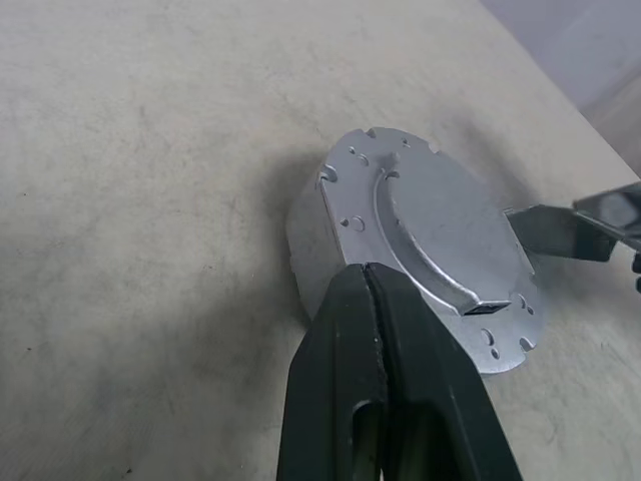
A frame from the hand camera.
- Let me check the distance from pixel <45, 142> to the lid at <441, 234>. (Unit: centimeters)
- 12.0 cm
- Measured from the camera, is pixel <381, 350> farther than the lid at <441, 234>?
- no
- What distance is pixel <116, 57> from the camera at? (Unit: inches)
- 5.4 in
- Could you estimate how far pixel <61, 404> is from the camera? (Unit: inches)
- 3.2 in
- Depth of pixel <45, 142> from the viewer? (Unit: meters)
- 0.109 m
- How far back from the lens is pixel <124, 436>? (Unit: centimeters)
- 8.5 cm
